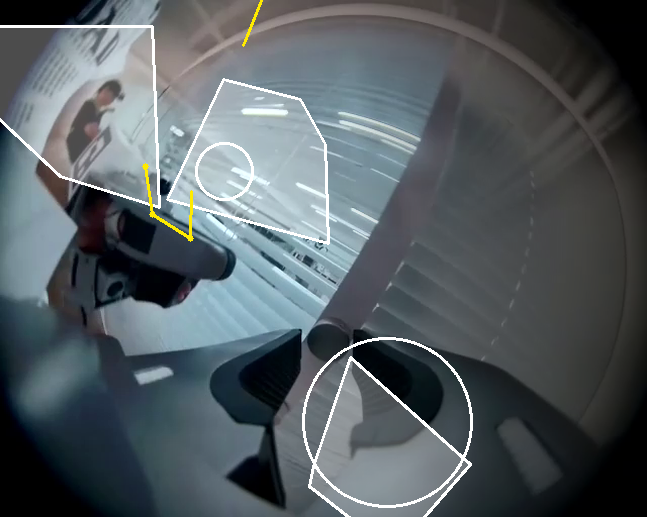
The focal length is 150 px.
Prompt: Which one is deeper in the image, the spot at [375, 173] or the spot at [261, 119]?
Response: The spot at [261, 119].

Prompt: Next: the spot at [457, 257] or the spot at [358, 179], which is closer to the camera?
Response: The spot at [457, 257].

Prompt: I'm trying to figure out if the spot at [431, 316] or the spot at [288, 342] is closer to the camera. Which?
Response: The spot at [288, 342].

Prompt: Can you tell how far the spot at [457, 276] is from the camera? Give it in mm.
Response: ~132mm.

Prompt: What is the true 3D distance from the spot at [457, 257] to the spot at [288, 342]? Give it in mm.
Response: ~180mm.

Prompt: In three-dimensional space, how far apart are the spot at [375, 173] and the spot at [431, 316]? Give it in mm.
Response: ~176mm.

